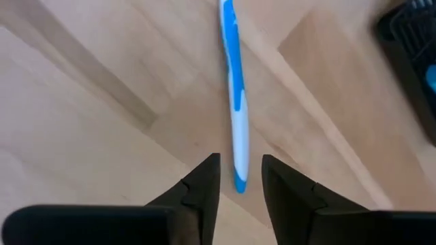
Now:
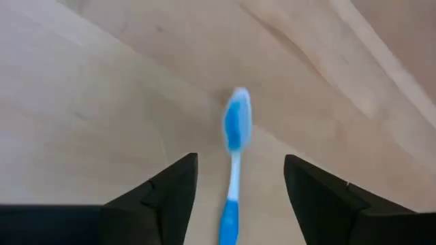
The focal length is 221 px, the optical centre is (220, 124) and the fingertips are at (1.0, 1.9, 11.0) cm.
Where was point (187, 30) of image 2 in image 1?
[215, 146]
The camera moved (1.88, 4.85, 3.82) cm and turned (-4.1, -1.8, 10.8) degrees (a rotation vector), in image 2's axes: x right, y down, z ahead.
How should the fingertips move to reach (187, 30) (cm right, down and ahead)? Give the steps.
Match in image 1: (215, 146)
Lens distortion: small
Without the rotation = (215, 146) rotated by (4.1, 1.8, -10.8) degrees = (225, 130)
Shift in y = 130 − 30 = 100 px
Pixels from centre = 130 − 124 = 6 px
Depth = (focal length × move down − pixels from centre × move ahead) ÷ shift = (221 × 4.85 − 6 × 3.82) ÷ 100 = (1071.85 − 22.92) ÷ 100 = 1048.93 ÷ 100 = 10.5 cm
Right of the camera = (x − centre x) × depth ÷ focal length = (187 − 220) × 10.5 ÷ 221 = -1.6 cm
Down from the camera = (y − centre y) × depth ÷ focal length = (30 − 124) × 10.5 ÷ 221 = -4.5 cm
From the fingertips = (right, down, depth) − fingertips = (-1.6, -4.5, 10.5) − (1.0, 1.9, 11.0) = (-2.6, -6.4, -0.5) cm
Would the fingertips close on that exact spot? no
